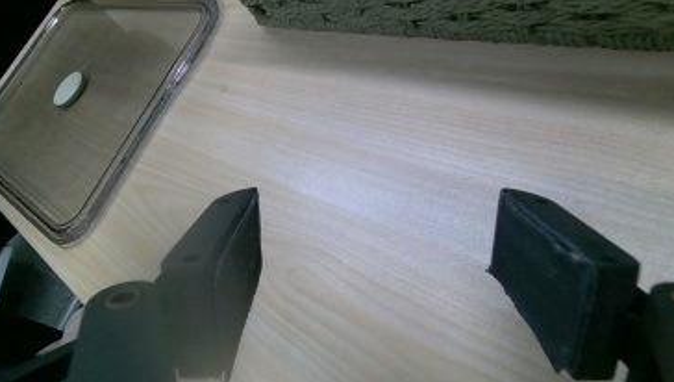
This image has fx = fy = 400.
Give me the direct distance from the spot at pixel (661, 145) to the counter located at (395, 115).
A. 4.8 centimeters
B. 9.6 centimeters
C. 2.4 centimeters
B. 9.6 centimeters
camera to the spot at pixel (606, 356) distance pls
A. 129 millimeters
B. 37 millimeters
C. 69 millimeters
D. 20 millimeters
C. 69 millimeters
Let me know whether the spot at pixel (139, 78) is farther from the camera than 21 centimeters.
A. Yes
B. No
A. Yes
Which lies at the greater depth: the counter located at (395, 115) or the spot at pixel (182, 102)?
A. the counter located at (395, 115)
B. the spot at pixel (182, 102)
B. the spot at pixel (182, 102)
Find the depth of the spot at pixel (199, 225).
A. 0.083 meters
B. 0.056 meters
A. 0.083 meters
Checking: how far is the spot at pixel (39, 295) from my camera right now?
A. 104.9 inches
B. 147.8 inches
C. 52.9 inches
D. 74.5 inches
C. 52.9 inches
